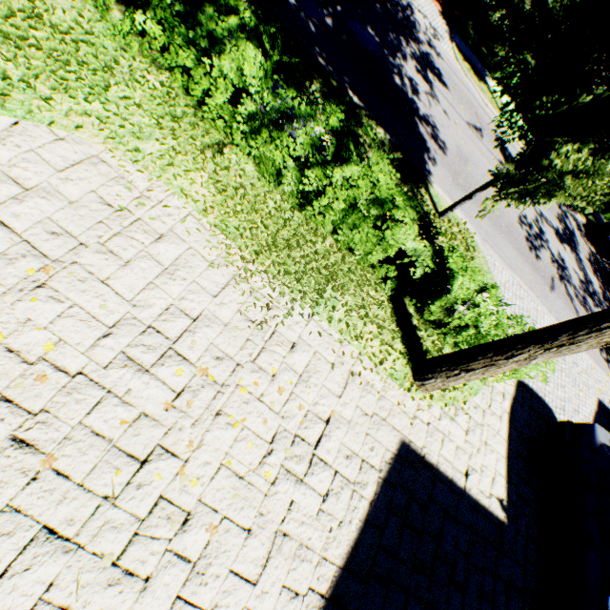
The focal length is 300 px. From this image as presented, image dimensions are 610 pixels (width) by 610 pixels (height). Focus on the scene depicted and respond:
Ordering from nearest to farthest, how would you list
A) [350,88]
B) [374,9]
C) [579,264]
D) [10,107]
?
[10,107], [350,88], [374,9], [579,264]

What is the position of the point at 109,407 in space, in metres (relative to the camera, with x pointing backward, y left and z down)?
(-3.42, 2.19, 1.15)

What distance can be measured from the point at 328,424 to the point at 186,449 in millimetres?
2066

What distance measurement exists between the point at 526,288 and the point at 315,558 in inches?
383

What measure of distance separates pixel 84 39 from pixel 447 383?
8126 mm

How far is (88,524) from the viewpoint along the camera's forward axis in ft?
9.93

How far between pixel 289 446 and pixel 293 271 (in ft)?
9.14

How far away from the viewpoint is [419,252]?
553cm

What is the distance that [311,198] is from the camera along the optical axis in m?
5.87

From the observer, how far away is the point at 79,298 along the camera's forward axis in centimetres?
361

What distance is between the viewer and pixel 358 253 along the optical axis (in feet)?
19.5

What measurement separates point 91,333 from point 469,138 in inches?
532

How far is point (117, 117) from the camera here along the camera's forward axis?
4.62m

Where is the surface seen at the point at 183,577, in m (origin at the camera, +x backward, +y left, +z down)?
(-3.26, 1.30, 2.91)

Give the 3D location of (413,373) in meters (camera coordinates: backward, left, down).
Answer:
(-5.93, -2.10, 1.33)

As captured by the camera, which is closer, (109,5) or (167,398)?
(167,398)

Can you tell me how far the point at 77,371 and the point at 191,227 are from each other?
2417 mm

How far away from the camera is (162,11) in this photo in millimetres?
4457

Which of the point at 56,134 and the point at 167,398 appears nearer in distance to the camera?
the point at 167,398

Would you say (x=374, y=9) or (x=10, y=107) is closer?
(x=10, y=107)

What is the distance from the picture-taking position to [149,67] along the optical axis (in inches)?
203

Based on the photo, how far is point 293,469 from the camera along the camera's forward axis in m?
4.21

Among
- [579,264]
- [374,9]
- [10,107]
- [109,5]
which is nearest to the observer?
[10,107]
